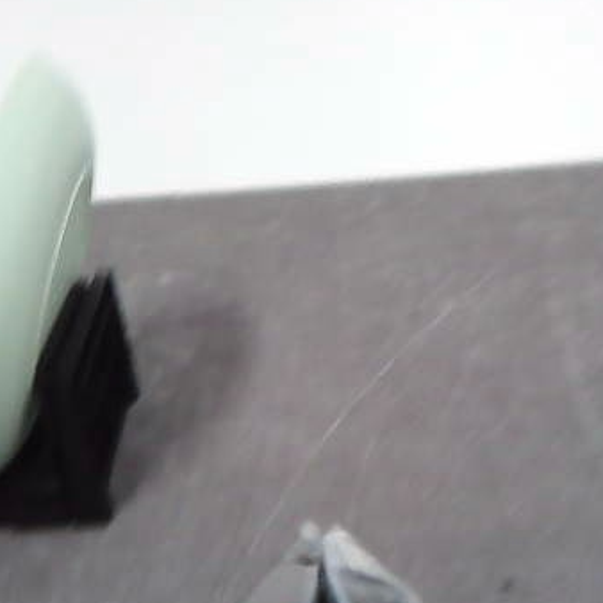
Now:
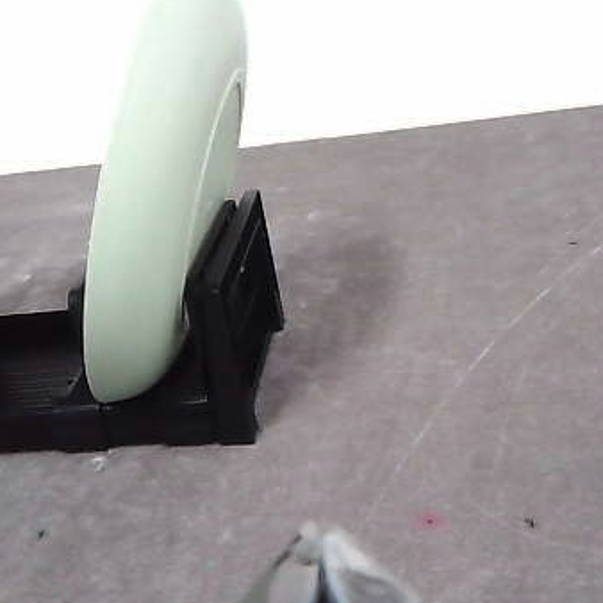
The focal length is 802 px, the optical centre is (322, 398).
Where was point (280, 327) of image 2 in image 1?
[135, 398]
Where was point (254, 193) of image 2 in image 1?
[104, 274]
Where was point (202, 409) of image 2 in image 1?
[54, 493]
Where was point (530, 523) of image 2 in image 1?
hidden
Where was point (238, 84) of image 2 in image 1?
[88, 178]
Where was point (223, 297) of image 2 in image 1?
[77, 384]
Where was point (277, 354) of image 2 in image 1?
[132, 427]
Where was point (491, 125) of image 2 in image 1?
[339, 190]
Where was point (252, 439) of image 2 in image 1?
[107, 522]
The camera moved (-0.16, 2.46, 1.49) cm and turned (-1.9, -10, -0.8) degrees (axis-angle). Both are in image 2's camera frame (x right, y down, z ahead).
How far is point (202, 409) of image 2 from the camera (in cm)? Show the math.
Same point in image 1: (54, 493)
Lens distortion: small
With the camera's turn undone = (54, 493) rotated by (1.9, 10, 0.8) degrees = (202, 460)
Parallax in y = 460 - 409 = 51 px
Pixels from centre = 460 - 398 = 62 px
Depth = (focal length * move down - pixels from centre * move ahead) / parallax = (802 * 2.46 - 62 * 1.49) / 51 = (1972.92 - 92.38) / 51 = 1880.54 / 51 = 36.9 cm
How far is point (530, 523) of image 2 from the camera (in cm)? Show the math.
Same point in image 1: hidden, so can't triangulate
Depth: about 30.1 cm
